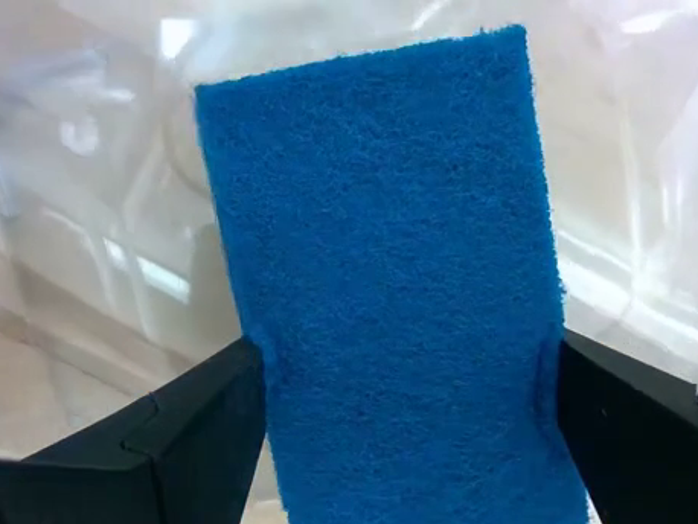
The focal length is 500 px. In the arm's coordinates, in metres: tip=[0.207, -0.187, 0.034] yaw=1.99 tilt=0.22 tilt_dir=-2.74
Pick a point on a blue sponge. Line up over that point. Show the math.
Blue sponge: pixel (398, 274)
Going straight down, the gripper lands at: (420, 353)
Gap right in the image ~ -0.006 m
Gap up in the image ~ 0.019 m
Image right, in the arm's axes = (cos(yaw), sin(yaw)) = (cos(1.99), sin(1.99)) = (-0.407, 0.913)
Image up, in the arm's axes = (-sin(yaw), cos(yaw)) = (-0.913, -0.407)
Move = gap right * image right + gap up * image up = -0.006 * (-0.407, 0.913) + 0.019 * (-0.913, -0.407) = (-0.015, -0.013) m
Target = tip + move = (0.207, -0.187) + (-0.015, -0.013) = (0.192, -0.200) m
Distance to move = sqrt((-0.015)**2 + (-0.013)**2) = 0.01985 m
Lined up to begin with (within 0.02 m)? 0.01985 < 0.02, so yes
